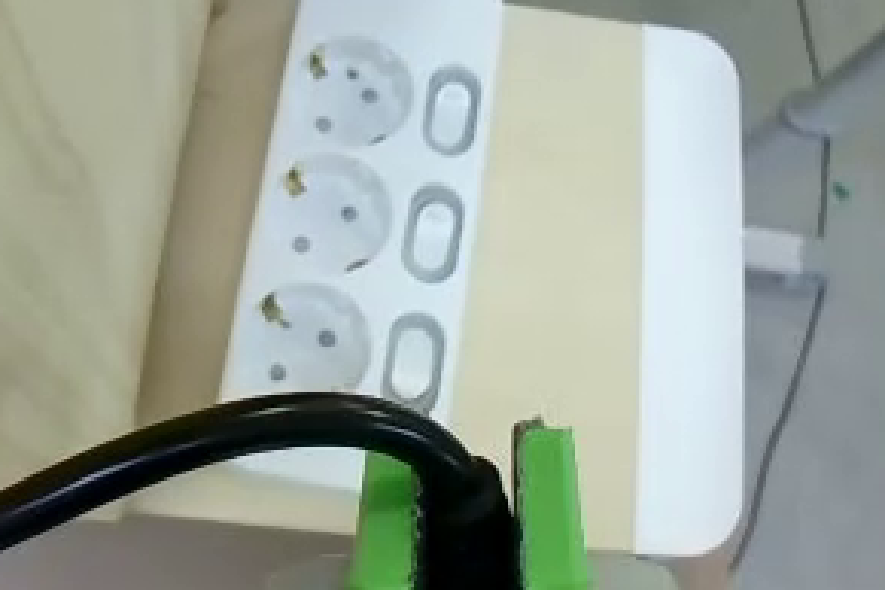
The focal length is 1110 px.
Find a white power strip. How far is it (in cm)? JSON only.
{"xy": [369, 190], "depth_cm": 35.2}
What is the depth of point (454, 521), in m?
0.131
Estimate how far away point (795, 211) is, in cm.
151.5
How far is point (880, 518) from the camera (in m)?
1.395
